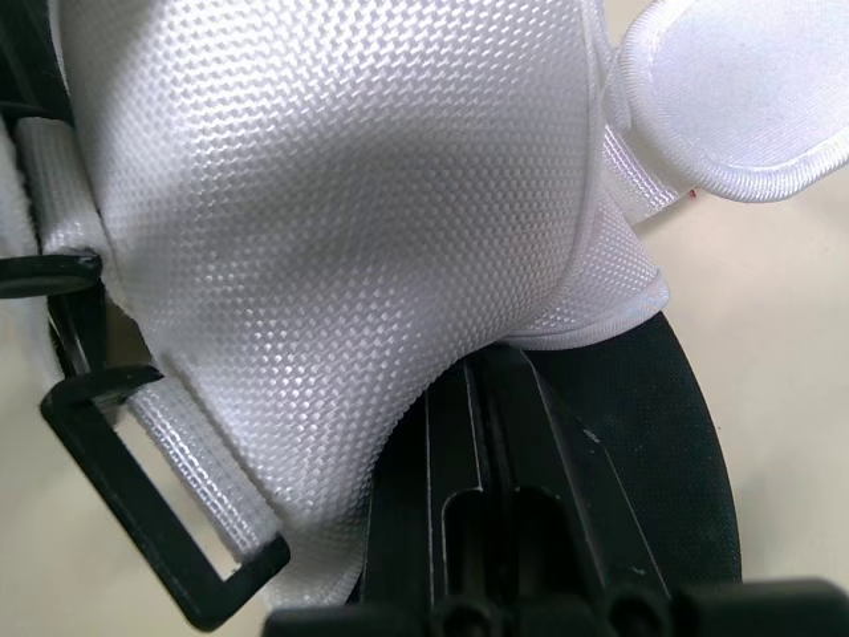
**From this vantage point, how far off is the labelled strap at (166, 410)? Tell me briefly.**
Approximately 2.7 inches.

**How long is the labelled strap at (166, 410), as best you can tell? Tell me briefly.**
around 1.0 inches

